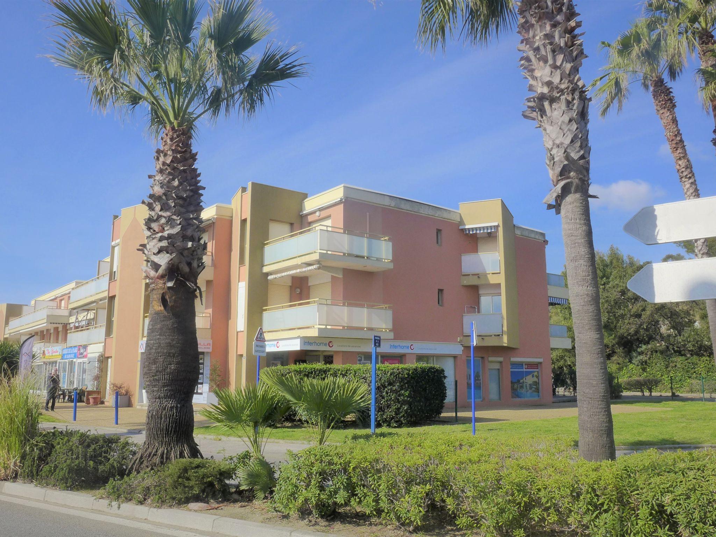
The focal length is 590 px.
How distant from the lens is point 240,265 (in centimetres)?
2834

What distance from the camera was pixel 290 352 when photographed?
2755 centimetres

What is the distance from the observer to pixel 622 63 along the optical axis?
16281mm

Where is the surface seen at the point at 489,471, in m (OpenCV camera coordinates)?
(1.20, 1.86, 5.39)

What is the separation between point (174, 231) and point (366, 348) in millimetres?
17565

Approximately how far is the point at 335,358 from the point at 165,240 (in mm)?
17145

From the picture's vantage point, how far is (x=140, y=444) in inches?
531

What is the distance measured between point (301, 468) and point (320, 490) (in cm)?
32

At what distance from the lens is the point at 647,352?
47625 millimetres

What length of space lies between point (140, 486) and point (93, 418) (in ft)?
57.4

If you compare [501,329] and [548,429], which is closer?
[548,429]

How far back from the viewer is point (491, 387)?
30.9 meters

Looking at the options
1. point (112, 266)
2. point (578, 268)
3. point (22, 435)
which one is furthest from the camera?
point (112, 266)

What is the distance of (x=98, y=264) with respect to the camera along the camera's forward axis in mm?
41375

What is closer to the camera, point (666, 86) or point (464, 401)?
point (666, 86)

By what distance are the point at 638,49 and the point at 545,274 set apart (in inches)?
819

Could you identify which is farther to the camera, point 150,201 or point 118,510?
point 150,201

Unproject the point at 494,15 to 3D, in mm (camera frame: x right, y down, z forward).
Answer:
(2128, -3943, 9195)

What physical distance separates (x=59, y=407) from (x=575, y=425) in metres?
24.9

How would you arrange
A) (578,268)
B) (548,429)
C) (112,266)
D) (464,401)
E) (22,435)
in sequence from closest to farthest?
(578,268)
(22,435)
(548,429)
(464,401)
(112,266)

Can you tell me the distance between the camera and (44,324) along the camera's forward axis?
46.5 metres

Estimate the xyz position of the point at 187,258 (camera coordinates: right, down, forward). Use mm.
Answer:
(-2688, -163, 9320)

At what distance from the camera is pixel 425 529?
19.7 feet
